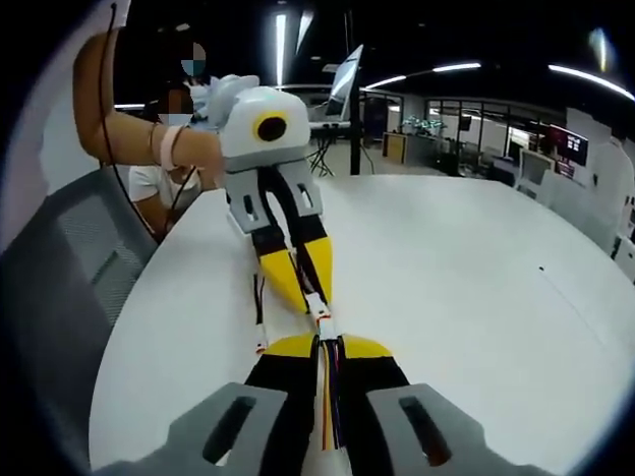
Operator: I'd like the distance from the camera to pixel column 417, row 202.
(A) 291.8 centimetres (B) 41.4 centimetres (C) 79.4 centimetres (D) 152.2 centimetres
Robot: (B) 41.4 centimetres
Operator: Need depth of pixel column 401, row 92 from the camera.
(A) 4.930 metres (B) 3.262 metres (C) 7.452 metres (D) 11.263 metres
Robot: (A) 4.930 metres
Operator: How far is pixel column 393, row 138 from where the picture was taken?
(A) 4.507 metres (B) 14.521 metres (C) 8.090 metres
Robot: (A) 4.507 metres
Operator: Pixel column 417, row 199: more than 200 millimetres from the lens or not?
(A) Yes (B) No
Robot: (A) Yes
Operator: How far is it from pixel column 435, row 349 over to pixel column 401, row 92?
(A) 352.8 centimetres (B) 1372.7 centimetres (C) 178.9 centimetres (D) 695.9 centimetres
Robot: (D) 695.9 centimetres
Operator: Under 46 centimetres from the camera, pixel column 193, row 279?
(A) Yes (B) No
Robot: (A) Yes
